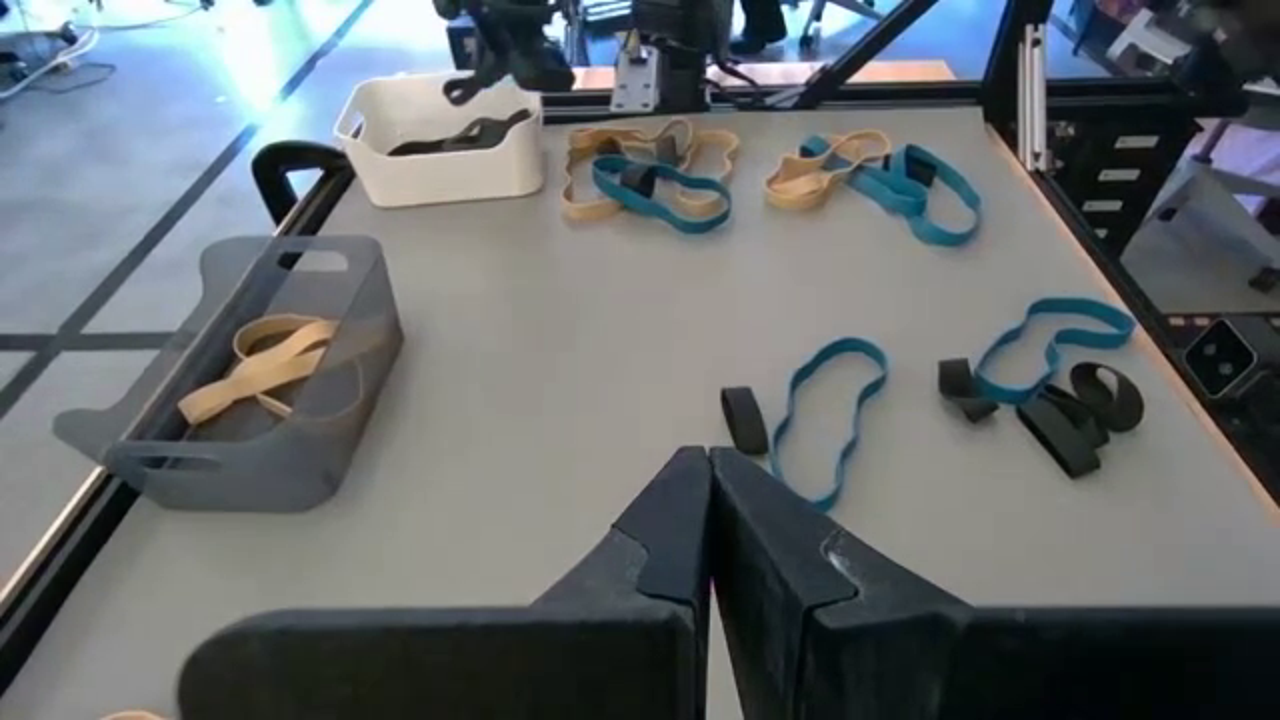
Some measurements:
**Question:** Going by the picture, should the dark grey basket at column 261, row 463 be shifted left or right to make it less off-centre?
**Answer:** Right

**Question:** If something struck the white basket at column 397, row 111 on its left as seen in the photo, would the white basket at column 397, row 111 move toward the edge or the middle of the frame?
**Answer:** The middle

